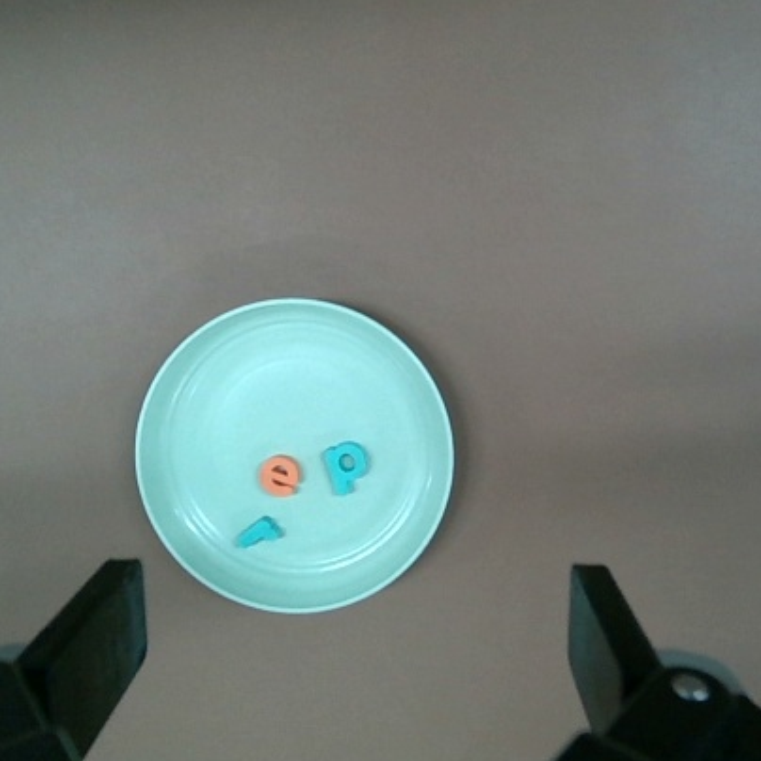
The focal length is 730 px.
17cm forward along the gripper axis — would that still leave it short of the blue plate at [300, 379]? Yes.
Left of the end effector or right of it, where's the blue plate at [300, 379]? Left.
